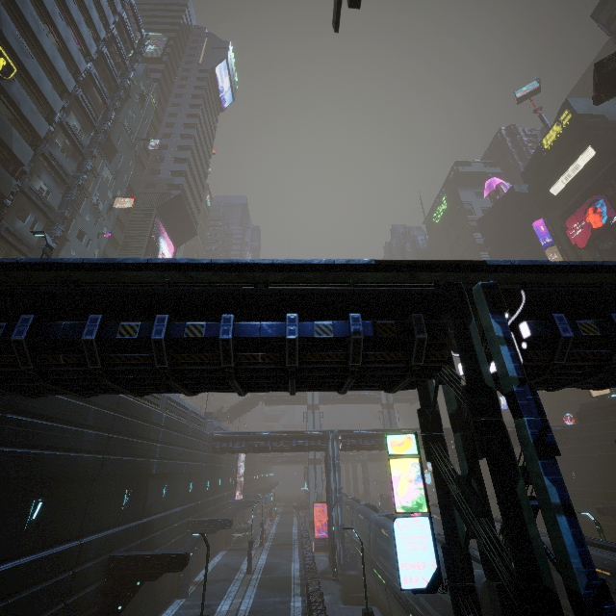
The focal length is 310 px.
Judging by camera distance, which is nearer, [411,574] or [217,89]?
[411,574]

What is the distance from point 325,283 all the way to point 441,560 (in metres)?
17.9

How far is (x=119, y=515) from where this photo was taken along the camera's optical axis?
1584cm

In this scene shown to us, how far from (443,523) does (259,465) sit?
260 ft

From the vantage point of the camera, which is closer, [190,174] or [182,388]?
[182,388]

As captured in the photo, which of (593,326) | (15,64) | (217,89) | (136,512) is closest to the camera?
(593,326)

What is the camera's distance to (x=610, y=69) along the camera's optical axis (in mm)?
22766

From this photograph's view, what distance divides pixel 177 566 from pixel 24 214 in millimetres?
27648

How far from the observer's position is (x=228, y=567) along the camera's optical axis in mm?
30453

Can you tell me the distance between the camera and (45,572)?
10852 millimetres

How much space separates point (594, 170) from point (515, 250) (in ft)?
57.7

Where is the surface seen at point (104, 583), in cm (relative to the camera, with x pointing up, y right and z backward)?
(-1256, -927, -1402)

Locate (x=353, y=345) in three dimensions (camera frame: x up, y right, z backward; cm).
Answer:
(-76, 94, -634)

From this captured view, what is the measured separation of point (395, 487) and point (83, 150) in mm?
36429

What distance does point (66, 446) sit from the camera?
38.9ft

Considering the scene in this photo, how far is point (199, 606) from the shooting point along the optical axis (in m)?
21.6

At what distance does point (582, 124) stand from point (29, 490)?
6734 cm

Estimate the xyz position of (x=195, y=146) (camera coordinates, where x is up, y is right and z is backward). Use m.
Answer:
(28.15, -19.58, -53.78)

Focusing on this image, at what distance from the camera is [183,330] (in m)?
6.34

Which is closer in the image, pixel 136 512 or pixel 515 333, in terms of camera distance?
pixel 515 333

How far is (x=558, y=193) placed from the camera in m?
47.5

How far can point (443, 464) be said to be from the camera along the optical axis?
7.18m

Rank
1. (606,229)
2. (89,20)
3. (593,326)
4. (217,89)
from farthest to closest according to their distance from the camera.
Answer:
(217,89) > (606,229) > (89,20) > (593,326)
